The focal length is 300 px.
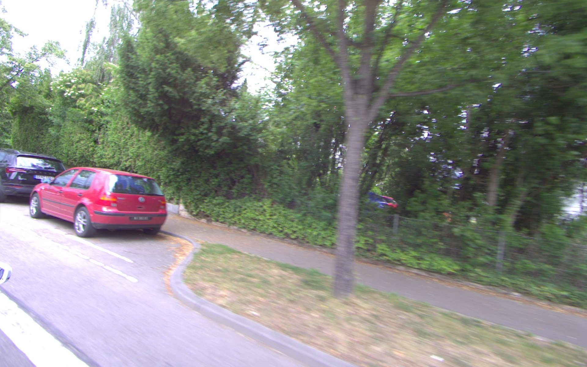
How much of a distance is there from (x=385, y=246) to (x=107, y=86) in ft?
45.5

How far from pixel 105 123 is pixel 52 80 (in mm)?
5863

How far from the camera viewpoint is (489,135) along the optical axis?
7.38 metres

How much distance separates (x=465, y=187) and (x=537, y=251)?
2437mm

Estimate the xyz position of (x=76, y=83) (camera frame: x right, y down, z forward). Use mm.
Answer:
(-10103, -4822, 13943)

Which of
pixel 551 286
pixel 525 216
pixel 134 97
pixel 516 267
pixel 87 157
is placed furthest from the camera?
pixel 87 157

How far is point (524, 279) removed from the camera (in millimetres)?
5752

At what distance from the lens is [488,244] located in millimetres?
6252

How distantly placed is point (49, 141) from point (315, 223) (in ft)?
54.3

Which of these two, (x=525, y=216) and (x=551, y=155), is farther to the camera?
(x=525, y=216)

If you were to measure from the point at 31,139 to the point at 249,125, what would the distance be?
16.2 meters

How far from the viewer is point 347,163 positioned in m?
4.13

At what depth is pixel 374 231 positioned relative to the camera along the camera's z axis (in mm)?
8395

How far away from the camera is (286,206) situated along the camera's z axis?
8.69 meters

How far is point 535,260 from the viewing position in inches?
224

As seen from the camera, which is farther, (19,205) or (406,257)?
(19,205)

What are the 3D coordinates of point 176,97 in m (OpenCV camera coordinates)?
(-3.03, -2.34, 7.76)

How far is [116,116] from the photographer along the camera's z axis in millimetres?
12512

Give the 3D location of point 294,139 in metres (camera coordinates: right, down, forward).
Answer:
(-0.02, -1.50, 8.93)

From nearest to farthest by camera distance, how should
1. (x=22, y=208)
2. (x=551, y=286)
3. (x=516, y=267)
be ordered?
(x=551, y=286), (x=516, y=267), (x=22, y=208)

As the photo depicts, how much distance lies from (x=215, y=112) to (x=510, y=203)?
711cm

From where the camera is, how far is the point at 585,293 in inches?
205

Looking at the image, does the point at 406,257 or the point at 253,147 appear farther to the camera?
the point at 253,147
